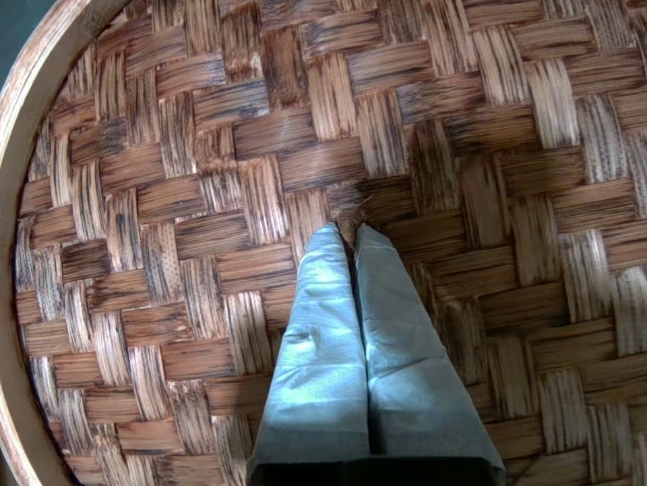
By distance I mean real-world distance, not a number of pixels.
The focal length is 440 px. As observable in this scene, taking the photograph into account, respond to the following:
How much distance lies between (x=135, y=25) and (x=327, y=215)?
87mm

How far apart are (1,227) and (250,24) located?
108 millimetres

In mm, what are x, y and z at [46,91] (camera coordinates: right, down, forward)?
(-92, -50, 142)

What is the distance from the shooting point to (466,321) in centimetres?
13.9

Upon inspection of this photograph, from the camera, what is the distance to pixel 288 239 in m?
0.140

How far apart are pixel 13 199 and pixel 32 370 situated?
60 mm

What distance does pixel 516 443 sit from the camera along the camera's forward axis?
0.460 ft

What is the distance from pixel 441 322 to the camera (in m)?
0.139

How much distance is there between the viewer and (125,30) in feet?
0.454

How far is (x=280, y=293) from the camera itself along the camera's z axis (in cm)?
14.1

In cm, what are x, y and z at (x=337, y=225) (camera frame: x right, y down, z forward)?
(0.4, -0.6, 13.7)

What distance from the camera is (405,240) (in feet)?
0.453

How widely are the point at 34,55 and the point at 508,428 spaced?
0.194 meters

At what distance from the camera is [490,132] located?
0.443 ft

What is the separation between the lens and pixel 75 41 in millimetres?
140

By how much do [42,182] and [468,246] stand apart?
143 mm

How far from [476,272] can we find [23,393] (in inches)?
6.22

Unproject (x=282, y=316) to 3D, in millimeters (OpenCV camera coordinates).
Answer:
(-13, 24, 141)
